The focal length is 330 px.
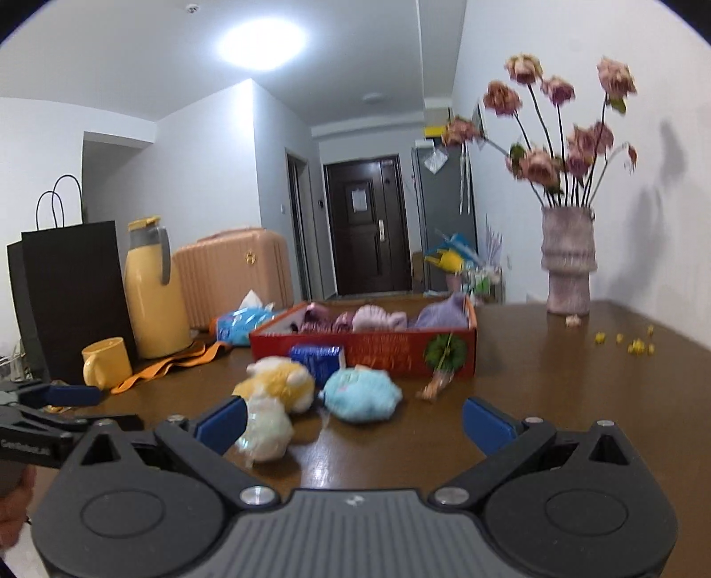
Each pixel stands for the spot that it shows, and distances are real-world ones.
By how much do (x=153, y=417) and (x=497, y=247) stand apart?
2.306 meters

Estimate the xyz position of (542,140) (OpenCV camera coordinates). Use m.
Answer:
(0.754, -0.734, 1.042)

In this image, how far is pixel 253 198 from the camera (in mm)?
2838

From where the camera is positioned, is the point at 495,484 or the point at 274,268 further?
the point at 274,268

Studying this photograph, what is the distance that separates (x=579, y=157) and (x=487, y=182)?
6.562 feet

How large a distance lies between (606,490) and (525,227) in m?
1.751

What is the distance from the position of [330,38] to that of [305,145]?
2116mm

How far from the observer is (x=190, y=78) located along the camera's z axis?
2.194 m

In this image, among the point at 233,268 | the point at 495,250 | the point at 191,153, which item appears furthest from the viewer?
the point at 191,153

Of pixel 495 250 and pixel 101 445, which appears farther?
pixel 495 250

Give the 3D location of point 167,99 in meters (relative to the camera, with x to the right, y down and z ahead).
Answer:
(-1.961, -2.292, 2.424)

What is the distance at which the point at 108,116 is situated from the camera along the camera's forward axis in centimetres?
215.8

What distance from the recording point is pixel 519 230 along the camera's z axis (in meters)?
1.613

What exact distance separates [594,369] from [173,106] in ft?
13.233

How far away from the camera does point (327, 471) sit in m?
0.270

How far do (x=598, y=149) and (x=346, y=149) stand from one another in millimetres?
4774

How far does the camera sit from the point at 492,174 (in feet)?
6.685

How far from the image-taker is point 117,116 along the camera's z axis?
2.281 m

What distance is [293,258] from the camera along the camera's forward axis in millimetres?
3757

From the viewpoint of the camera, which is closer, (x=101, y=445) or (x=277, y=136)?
(x=101, y=445)

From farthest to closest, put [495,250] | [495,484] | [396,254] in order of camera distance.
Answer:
[396,254], [495,250], [495,484]

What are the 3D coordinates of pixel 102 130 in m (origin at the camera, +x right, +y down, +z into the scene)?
(-2.547, -1.910, 2.148)

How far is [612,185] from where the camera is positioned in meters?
0.623
